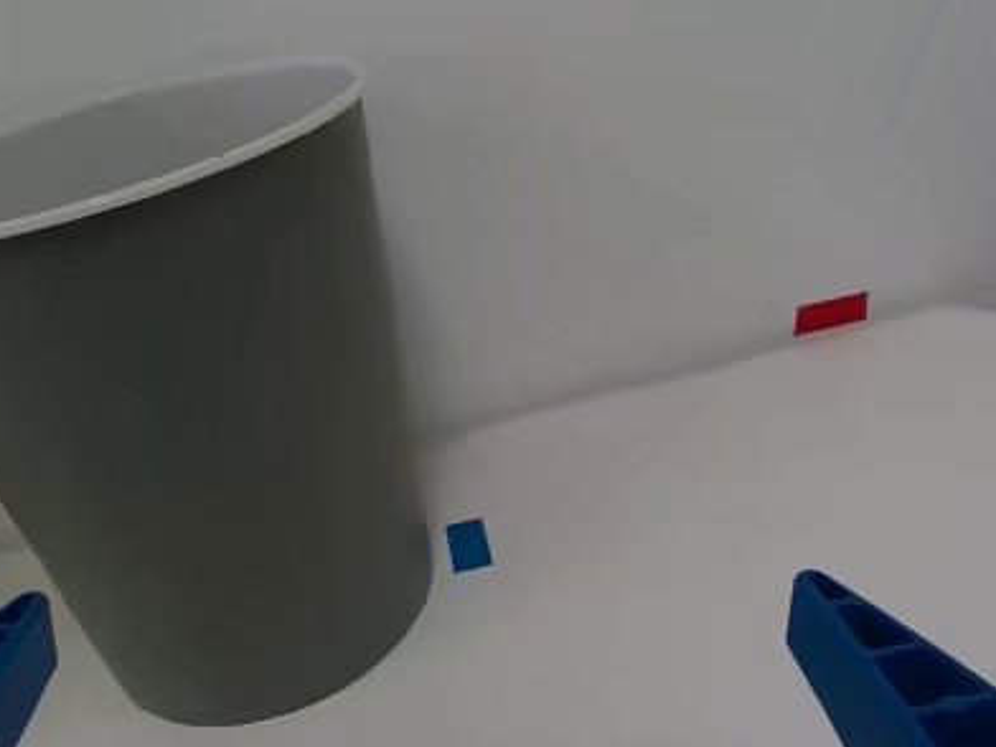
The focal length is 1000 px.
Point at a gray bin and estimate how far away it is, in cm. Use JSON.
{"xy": [186, 362], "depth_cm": 32.4}
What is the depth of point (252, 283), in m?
0.33
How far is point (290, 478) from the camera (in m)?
0.36
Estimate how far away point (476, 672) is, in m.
0.41
